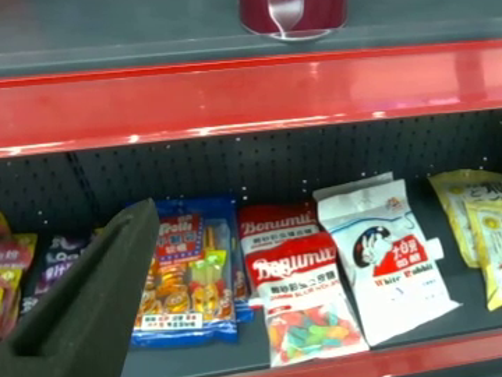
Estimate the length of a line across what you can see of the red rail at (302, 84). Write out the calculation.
Actual span ≈ 3.9 cm
Edge pixels: (300, 54), (306, 125)
Span in the image = √((306 - 300)² + (125 - 54)²) = 71 px
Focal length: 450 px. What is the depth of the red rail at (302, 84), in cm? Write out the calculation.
Distance = focal length · actual span / span in the image = 450 · 3.9 / 71 = 24.7 cm
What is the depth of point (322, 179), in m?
0.739
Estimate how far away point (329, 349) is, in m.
0.580
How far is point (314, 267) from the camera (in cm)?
61.4
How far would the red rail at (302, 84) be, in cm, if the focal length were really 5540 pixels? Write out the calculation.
Distance = focal length · actual span / span in the image = 5540 · 3.9 / 71 = 304.3 cm
